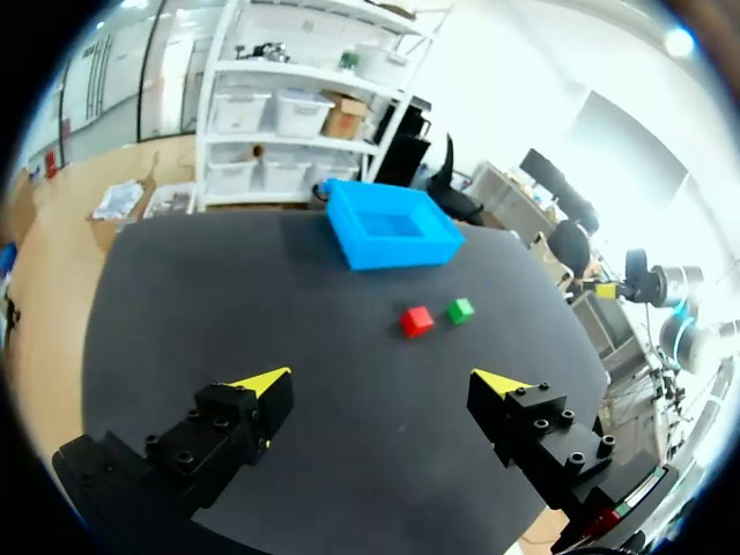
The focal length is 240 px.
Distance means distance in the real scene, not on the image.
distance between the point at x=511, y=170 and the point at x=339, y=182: 322.9cm
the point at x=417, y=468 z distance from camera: 21.9cm
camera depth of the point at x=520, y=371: 38.2cm
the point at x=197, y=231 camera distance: 29.8cm
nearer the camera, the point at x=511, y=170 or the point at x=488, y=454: the point at x=488, y=454
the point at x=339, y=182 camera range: 41.7cm
